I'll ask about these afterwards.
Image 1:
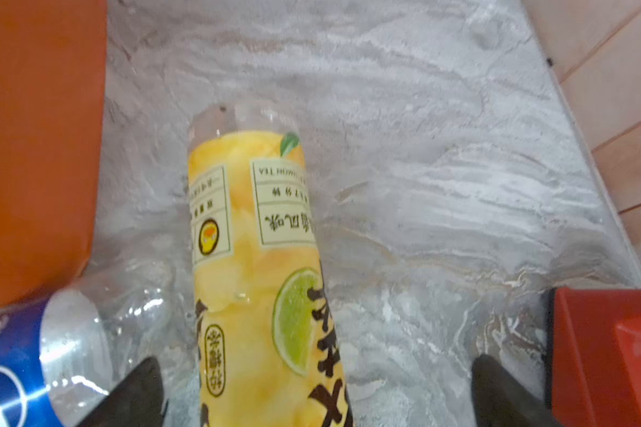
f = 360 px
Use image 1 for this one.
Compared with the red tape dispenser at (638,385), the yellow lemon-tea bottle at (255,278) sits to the left in the photo.
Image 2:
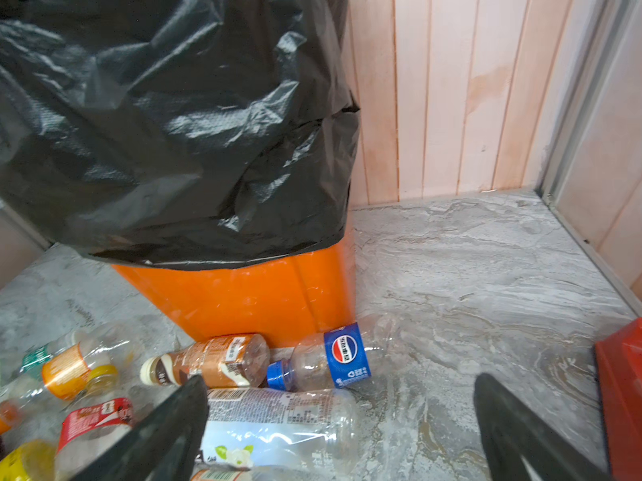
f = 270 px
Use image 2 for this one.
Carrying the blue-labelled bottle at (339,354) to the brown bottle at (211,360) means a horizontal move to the left in the frame.
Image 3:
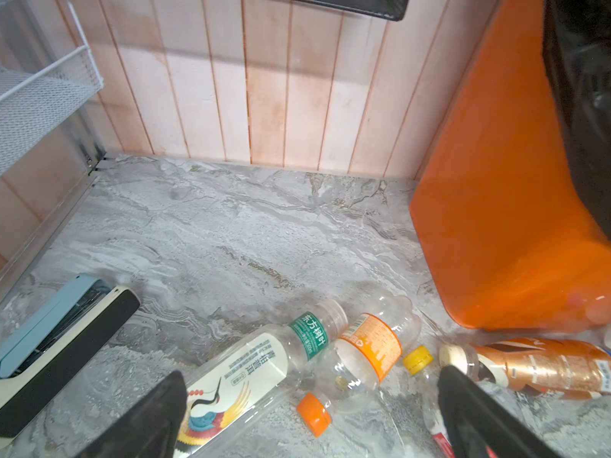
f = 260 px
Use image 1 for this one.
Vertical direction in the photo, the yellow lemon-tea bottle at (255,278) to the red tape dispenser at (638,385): down.
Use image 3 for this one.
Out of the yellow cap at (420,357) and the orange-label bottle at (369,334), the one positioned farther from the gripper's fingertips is the yellow cap.
